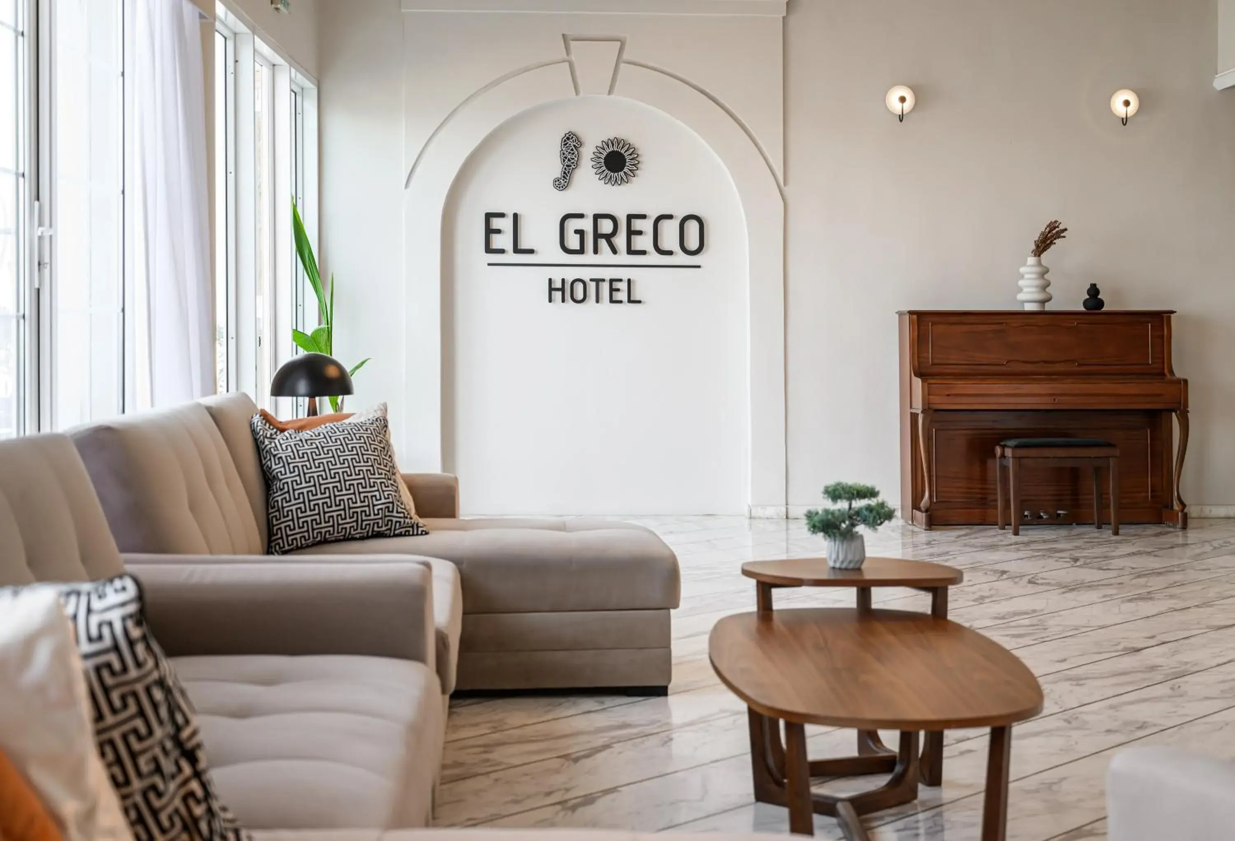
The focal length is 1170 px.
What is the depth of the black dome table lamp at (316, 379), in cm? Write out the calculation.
Edges: (270, 386), (350, 376)
Real size ≈ 29.1 cm
Size in pixels = sqrt((350 - 270)^2 + (386 - 376)^2) = 81 px
Distance from the camera = focal length * real size / size in pixels = 1170 * 29.1 / 81 = 420.3 cm
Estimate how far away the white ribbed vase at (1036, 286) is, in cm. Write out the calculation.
Edges: (1034, 256), (1034, 310)
Real size ≈ 30.6 cm
Size in pixels = 310 - 256 = 54 px
Distance from the camera = focal length * real size / size in pixels = 1170 * 30.6 / 54 = 663.0 cm
